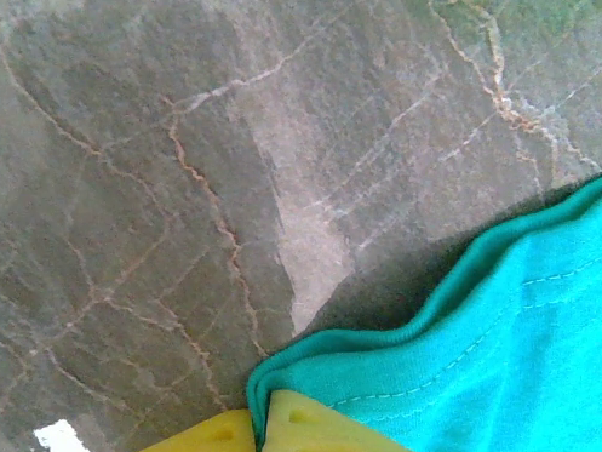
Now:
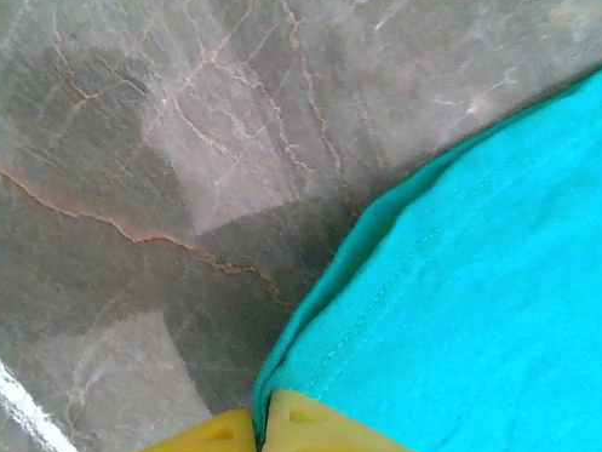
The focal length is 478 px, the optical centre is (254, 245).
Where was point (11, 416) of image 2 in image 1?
out of view
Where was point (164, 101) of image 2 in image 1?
[33, 351]
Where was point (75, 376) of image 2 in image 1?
out of view
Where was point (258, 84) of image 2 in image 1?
[176, 325]
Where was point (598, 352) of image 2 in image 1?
out of view
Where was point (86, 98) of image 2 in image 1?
out of view
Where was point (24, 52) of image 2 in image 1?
out of view
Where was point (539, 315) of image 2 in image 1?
out of view
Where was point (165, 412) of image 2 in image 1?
out of view
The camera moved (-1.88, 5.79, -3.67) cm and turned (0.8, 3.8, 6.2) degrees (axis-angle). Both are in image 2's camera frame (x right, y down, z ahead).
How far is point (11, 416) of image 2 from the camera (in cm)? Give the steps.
Match in image 1: out of view, so can't triangulate
Depth by eye ≈ 12.3 cm
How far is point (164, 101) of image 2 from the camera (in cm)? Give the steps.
Match in image 1: (33, 351)
Lens distortion: small
Without the rotation = (33, 351) rotated by (-0.8, -3.8, -6.2) degrees = (6, 388)
Parallax in y = 388 - 101 = 287 px
Pixels from centre = 388 - 245 = 143 px
Depth = (focal length × move down - pixels from centre × move ahead) / parallax = (478 × 5.79 - 143 × (-3.67)) / 287 = (2767.62 - (-524.81)) / 287 = 3292.43 / 287 = 11.5 cm
